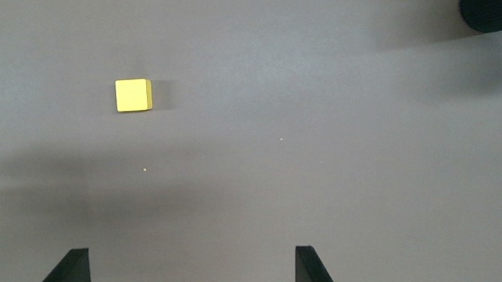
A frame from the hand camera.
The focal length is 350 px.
i need the depth for the yellow block
In millimetres, please. A rough figure will do.
Answer: It's roughly 560 millimetres from the lens.
Camera view: the yellow block left or right of the gripper?
Answer: Left, that's it.
Vertical offset of the yellow block w.r.t. gripper axis, end-effector frame. In millimetres, please. A rough figure will do.
Answer: You need 67 millimetres up.
